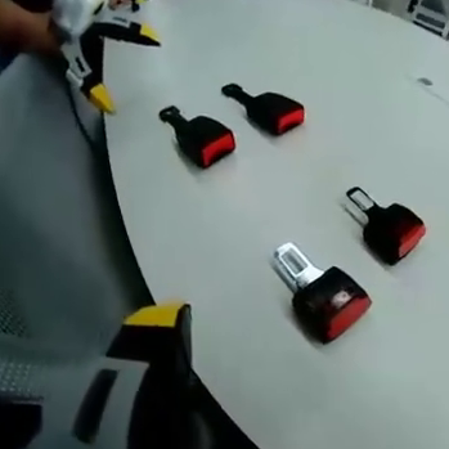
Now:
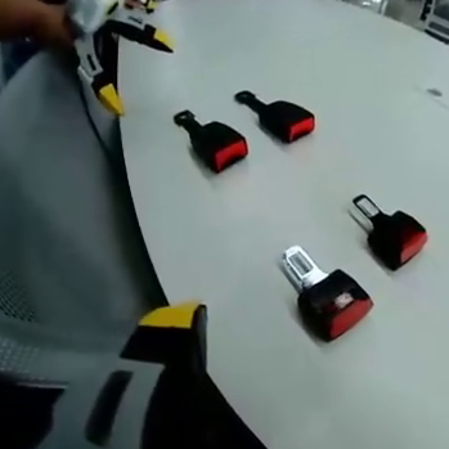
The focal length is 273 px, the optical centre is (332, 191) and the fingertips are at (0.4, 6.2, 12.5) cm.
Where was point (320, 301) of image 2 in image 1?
[315, 300]
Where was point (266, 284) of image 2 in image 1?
[258, 284]
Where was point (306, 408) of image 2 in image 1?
[306, 412]
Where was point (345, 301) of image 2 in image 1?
[343, 300]
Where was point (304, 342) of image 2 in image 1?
[300, 344]
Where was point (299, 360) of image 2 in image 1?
[295, 362]
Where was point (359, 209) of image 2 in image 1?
[353, 201]
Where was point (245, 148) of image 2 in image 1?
[232, 142]
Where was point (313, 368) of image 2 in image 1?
[310, 370]
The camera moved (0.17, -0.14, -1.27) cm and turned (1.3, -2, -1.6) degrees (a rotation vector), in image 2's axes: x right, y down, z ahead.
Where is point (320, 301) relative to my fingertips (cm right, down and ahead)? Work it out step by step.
In image 1: (315, 300)
Lens distortion: small
With the camera's turn undone = (315, 300) rotated by (-1.3, 2, 1.6) degrees = (321, 307)
Shift in y = 307 - 301 = 6 px, too small to triangulate
Estimated depth ~ 19.7 cm
Right of the camera ~ -1.0 cm
Down from the camera ~ 8.4 cm
From the fingertips = (right, down, depth) - fingertips = (-1.0, 8.4, 19.7) - (0.4, 6.2, 12.5) = (-1.4, 2.2, 7.2) cm
Is that point where the fingertips would close? no
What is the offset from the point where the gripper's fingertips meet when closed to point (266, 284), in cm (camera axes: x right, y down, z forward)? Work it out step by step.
In image 1: (258, 284)
Lens distortion: small
With the camera's turn undone = (258, 284) rotated by (-1.3, 2, 1.6) degrees = (265, 288)
Shift in y = 288 - 284 = 4 px, too small to triangulate
Estimated depth ~ 22.5 cm
Right of the camera ~ -5.8 cm
Down from the camera ~ 8.2 cm
From the fingertips = (right, down, depth) - fingertips = (-5.8, 8.2, 22.5) - (0.4, 6.2, 12.5) = (-6.2, 2.0, 10.0) cm
Is that point where the fingertips would close? no
